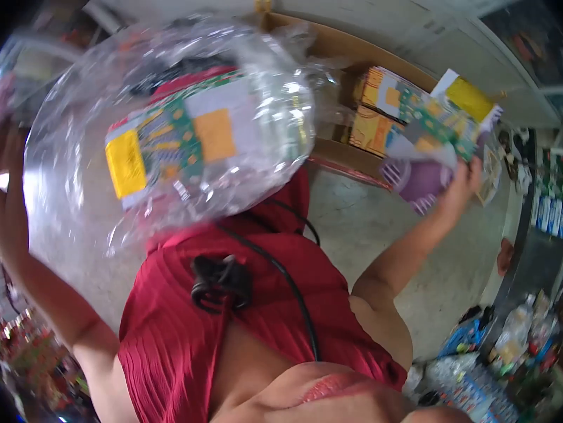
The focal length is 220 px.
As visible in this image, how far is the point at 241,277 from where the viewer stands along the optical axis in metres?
0.170

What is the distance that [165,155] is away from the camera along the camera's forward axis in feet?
0.893

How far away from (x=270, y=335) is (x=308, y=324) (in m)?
0.032

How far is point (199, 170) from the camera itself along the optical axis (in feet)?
0.910

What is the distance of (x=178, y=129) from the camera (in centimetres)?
26.2

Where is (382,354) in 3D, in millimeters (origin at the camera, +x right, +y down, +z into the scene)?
(89, 126, 146)

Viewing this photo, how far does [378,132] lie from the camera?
0.682 meters

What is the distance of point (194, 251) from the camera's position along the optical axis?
0.208 m

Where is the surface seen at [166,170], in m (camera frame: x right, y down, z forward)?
(-0.165, -0.060, 0.276)

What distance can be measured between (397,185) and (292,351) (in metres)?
0.361

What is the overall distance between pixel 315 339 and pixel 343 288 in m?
0.105

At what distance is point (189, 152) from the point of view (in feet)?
0.892

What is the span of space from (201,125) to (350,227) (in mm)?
747

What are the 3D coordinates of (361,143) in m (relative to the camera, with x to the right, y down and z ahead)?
(0.272, -0.236, 0.686)

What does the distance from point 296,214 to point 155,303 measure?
374 mm

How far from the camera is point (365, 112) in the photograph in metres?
0.660

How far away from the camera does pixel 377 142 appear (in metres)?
0.692
